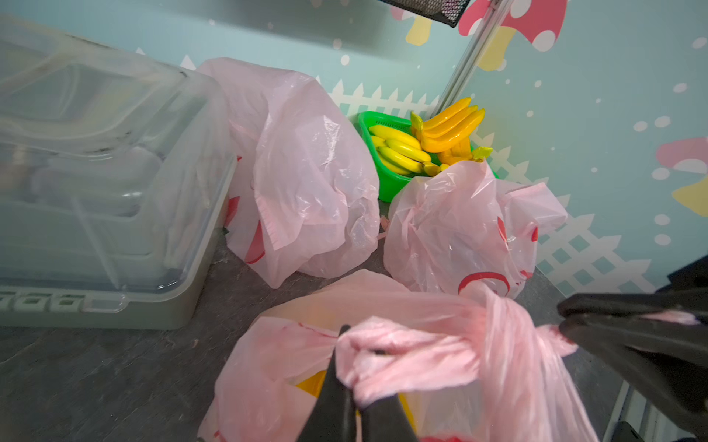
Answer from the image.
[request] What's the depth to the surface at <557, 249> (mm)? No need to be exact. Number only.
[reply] 638
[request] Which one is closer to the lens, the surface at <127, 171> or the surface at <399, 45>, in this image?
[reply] surface at <127, 171>
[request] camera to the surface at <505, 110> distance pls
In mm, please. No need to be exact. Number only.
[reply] 694
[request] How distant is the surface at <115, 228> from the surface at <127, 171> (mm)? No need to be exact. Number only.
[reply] 38
